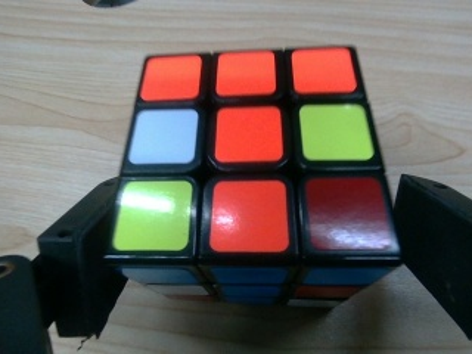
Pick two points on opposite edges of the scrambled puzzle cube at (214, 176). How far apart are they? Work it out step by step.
Real span ≈ 4.8 cm
Endpoints: (123, 176), (382, 176)
Span in the image = 382 - 123 = 259 px
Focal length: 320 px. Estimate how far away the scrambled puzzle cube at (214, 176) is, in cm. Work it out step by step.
Distance from the camera = focal length × real span / span in the image = 320 × 4.8 / 259 = 5.9 cm
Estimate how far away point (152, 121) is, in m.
0.07
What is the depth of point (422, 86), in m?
0.14
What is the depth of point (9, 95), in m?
0.16
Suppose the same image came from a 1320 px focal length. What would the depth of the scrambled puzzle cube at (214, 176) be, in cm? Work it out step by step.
Distance from the camera = focal length × real span / span in the image = 1320 × 4.8 / 259 = 24.5 cm
